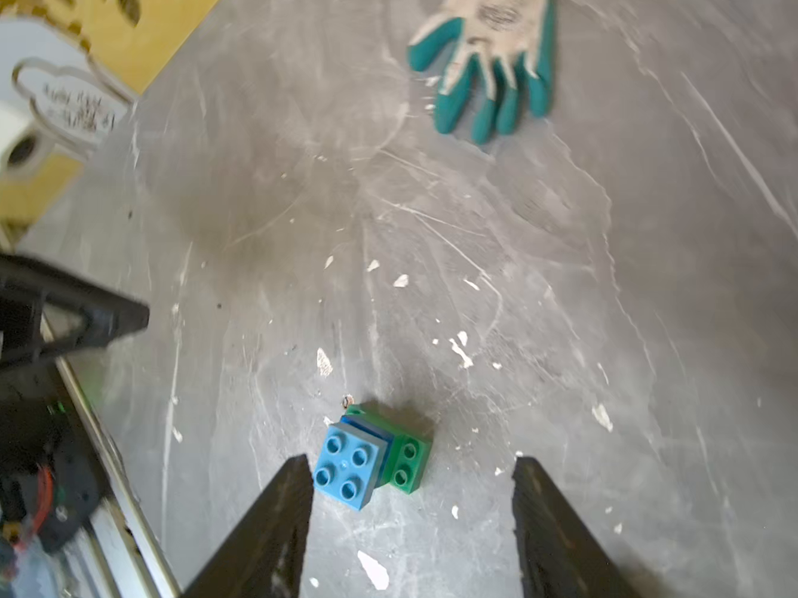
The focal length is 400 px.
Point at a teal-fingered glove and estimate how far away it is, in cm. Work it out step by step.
Position in the image: (495, 12)
Endpoints: (423, 24), (553, 30)
Size in the image = √((553 − 423)² + (30 − 24)²) = 130 px
True size ≈ 11.5 cm
Distance from the camera = focal length × true size ÷ size in the image = 400 × 11.5 ÷ 130 = 35.4 cm
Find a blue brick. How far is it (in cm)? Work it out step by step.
Position in the image: (352, 455)
Endpoints: (319, 455), (380, 476)
Size in the image = √((380 − 319)² + (476 − 455)²) = 65 px
True size ≈ 3.6 cm
Distance from the camera = focal length × true size ÷ size in the image = 400 × 3.6 ÷ 65 = 22.2 cm
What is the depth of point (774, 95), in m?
0.292
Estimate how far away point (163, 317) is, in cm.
39.5
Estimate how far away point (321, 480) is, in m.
0.231
